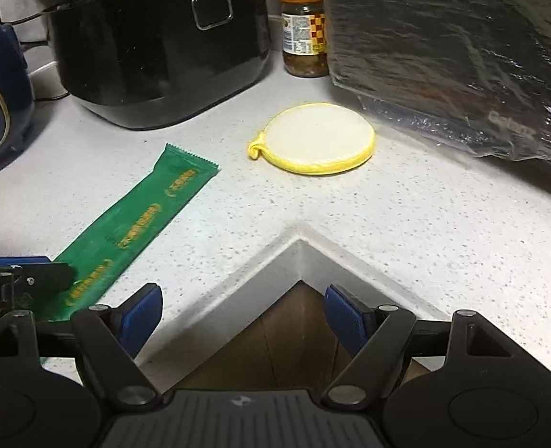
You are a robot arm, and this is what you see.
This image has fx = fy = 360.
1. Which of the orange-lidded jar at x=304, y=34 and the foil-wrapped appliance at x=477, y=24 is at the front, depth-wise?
foil-wrapped appliance
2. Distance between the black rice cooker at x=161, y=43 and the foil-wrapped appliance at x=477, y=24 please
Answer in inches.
11.7
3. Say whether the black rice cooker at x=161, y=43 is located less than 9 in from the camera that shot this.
no
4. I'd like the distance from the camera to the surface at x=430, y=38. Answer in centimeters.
25.1
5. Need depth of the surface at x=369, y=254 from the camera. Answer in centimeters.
24.7
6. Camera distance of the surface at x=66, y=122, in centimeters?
45.1
